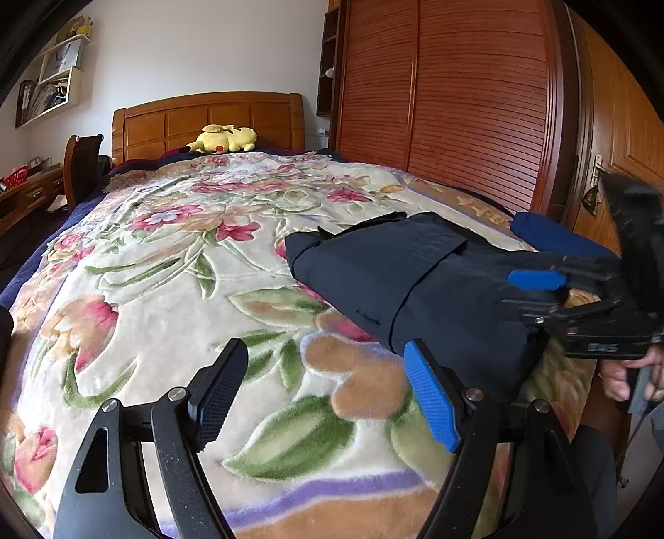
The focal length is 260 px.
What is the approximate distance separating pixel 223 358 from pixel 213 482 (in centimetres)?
11.4

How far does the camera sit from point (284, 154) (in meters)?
1.521

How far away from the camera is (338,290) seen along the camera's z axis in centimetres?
26.8

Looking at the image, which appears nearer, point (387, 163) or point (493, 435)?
point (493, 435)

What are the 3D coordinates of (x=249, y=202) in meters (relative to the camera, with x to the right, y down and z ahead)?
(-0.202, -0.205, 0.642)

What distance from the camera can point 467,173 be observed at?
0.859 m

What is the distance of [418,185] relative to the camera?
783 millimetres

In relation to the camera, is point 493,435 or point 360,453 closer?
point 493,435

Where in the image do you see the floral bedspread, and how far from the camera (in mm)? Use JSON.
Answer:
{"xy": [174, 265], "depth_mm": 352}

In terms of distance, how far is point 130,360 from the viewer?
0.636ft

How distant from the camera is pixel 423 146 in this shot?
1.005 metres

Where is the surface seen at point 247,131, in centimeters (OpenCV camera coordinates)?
(-48.7, -93.2, 137.3)

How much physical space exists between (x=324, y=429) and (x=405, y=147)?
1.262 meters

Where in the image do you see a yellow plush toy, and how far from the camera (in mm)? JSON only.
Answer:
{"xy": [224, 139], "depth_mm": 1297}

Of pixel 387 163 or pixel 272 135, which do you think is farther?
pixel 272 135

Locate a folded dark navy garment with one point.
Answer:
(406, 286)

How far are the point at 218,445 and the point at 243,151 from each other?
5.223 ft

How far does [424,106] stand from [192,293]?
3.931 ft

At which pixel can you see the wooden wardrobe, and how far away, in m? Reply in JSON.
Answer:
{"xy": [456, 104], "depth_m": 0.779}

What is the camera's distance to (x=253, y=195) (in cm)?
70.3

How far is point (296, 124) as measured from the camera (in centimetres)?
166.0
